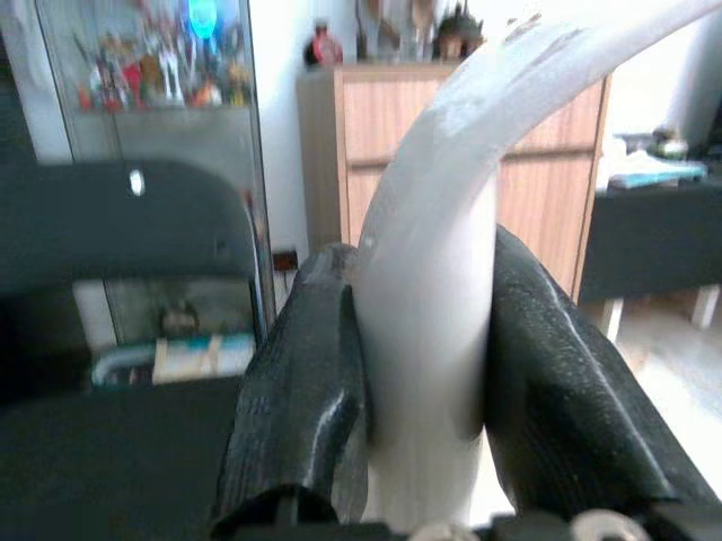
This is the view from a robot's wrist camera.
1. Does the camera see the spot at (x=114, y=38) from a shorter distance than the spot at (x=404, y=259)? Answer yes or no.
no
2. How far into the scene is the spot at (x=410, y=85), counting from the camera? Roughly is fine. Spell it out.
eighty-three centimetres
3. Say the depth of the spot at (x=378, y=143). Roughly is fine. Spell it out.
eighty-five centimetres
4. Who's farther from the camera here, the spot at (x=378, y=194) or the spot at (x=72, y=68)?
the spot at (x=72, y=68)
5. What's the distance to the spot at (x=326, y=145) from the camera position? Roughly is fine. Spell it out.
ninety-three centimetres
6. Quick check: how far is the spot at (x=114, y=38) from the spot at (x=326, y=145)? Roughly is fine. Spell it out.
fifty-seven centimetres
